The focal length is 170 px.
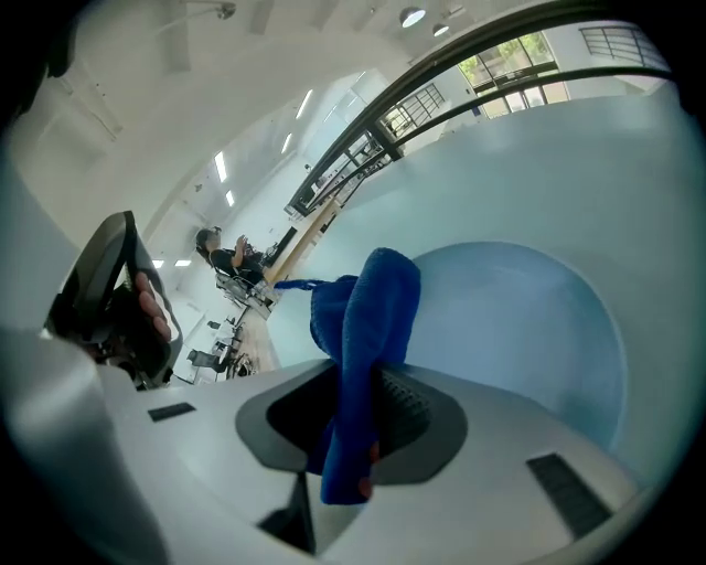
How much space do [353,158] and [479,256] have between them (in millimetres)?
2707

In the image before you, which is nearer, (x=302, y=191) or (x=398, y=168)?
(x=398, y=168)

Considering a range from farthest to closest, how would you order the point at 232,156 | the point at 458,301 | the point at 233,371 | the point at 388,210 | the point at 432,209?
the point at 232,156 → the point at 233,371 → the point at 388,210 → the point at 432,209 → the point at 458,301

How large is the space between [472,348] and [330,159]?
1.27 m

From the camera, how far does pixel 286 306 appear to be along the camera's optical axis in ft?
1.59

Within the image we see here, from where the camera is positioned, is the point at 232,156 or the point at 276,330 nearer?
the point at 276,330

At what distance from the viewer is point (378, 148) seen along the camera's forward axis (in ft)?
9.05

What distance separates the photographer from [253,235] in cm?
487.4

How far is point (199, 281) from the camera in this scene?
411.4 centimetres

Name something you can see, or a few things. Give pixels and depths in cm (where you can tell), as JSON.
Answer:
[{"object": "plate", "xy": [531, 330]}, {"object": "cloth", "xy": [370, 330], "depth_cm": 9.9}]

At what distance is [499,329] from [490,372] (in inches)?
1.34

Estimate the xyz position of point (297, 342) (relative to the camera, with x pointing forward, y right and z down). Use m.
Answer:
(0.308, -0.110, 0.134)

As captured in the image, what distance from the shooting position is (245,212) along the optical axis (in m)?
4.64

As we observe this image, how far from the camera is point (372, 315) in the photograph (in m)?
0.10

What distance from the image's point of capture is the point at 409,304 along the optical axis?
0.11 metres

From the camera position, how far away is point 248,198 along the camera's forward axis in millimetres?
4609

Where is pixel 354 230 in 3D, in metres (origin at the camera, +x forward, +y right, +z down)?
(0.445, 0.007, -0.126)

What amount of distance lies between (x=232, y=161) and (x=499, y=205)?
5.51 metres
